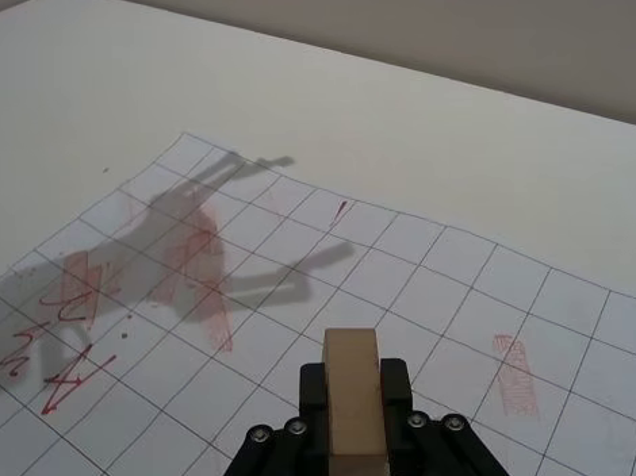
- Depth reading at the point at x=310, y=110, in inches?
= 13.5
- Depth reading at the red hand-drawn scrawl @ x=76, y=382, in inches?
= 9.1
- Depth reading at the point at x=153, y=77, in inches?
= 15.7
